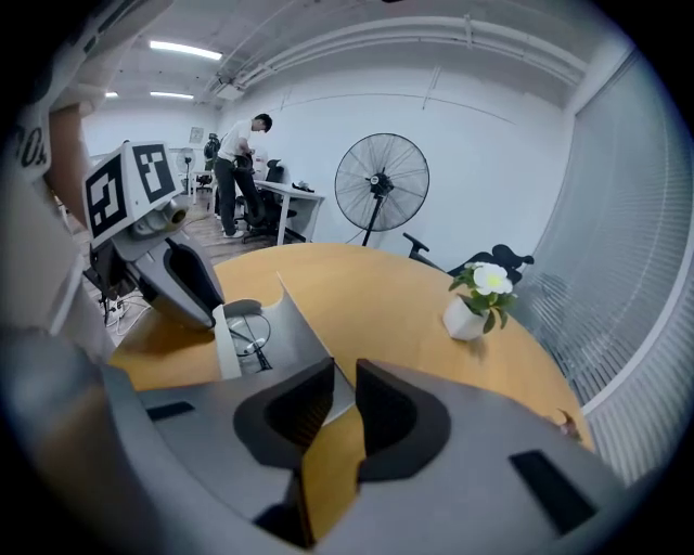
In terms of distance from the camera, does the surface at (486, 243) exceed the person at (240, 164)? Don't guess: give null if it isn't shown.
no
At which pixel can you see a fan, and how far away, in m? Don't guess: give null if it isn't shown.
(380, 185), 1.19 m
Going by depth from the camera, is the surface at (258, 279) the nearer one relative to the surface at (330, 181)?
yes
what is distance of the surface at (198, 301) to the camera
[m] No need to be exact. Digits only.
0.13
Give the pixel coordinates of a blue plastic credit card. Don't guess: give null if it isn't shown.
null
